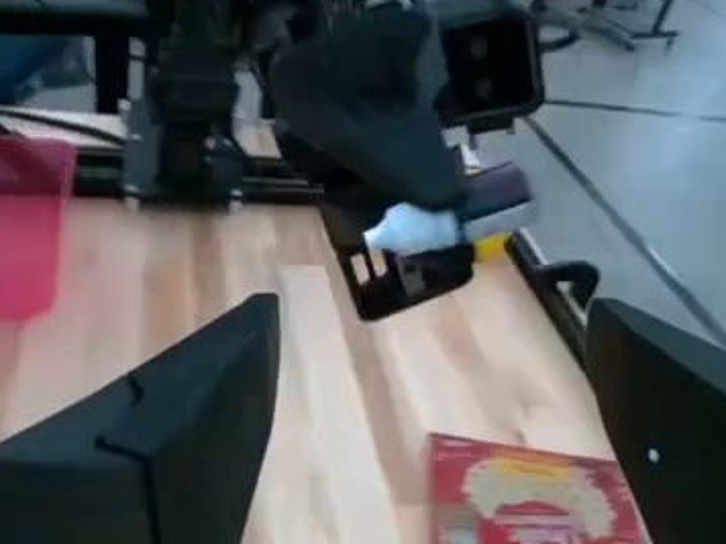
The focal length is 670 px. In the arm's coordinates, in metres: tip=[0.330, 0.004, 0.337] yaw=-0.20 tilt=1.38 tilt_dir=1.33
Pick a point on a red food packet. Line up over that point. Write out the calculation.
Red food packet: pixel (525, 504)
Spot straight below the gripper: below the image
Error right in the image ≈ 0.174 m
Error up in the image ≈ 0.217 m
Image right, in the arm's axes = (cos(yaw), sin(yaw)) = (cos(-0.20), sin(-0.20)) = (0.980, -0.199)
Image up, in the arm's axes = (-sin(yaw), cos(yaw)) = (0.199, 0.980)
Move = error right × image right + error up × image up = 0.174 × (0.980, -0.199) + 0.217 × (0.199, 0.980) = (0.214, 0.178) m
Target = tip + move = (0.330, 0.004) + (0.214, 0.178) = (0.544, 0.182) m
Distance to move = √(0.214² + 0.178²) = 0.278 m
Lined up before the move (within 0.02 m)? 0.278 ≥ 0.02, so no
